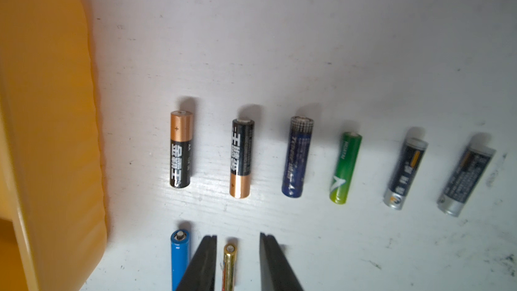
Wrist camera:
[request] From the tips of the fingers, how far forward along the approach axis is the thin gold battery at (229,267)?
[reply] Something like 33mm.
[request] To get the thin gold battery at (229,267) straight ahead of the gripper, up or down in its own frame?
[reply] The gripper should go down.
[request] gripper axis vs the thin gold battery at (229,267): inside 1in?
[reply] no
